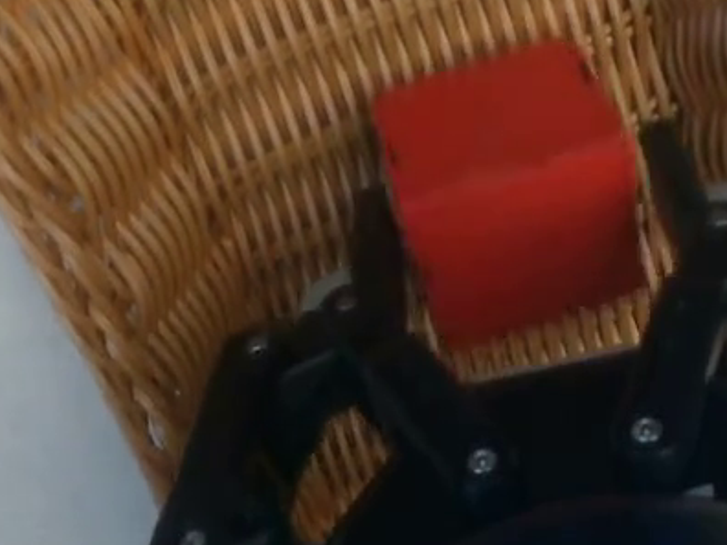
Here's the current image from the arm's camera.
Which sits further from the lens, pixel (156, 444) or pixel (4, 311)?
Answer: I think pixel (4, 311).
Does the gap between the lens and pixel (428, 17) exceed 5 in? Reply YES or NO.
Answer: YES
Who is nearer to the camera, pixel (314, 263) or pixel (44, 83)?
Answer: Pretty sure it's pixel (44, 83).
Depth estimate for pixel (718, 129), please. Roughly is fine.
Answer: Depth: 11 in.
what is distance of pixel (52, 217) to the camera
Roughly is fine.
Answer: The camera is 10 in from pixel (52, 217).
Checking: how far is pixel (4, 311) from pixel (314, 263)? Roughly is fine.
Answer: About 4 in, straight-line.
